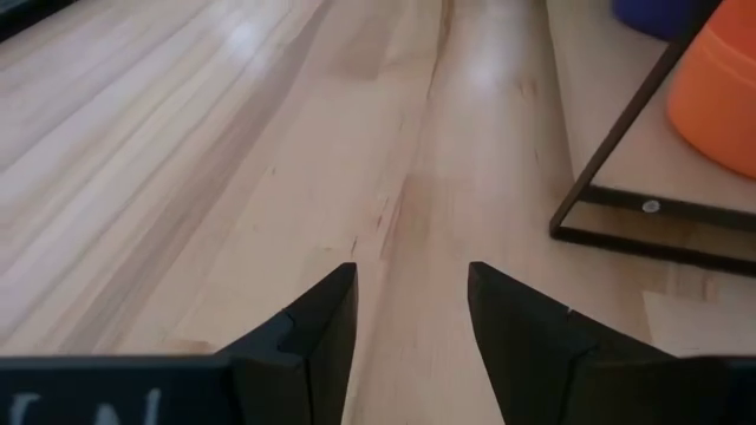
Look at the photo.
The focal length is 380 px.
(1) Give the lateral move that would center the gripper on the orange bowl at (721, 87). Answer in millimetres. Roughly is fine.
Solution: Approximately 155 mm to the right.
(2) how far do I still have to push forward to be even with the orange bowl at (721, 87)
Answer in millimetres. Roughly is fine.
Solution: Roughly 99 mm.
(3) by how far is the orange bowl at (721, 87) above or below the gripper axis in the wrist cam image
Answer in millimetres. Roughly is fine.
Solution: Should be 51 mm up.
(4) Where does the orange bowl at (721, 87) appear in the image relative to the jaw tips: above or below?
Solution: The orange bowl at (721, 87) appears above the jaw tips in the image.
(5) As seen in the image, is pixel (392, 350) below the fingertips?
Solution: Yes.
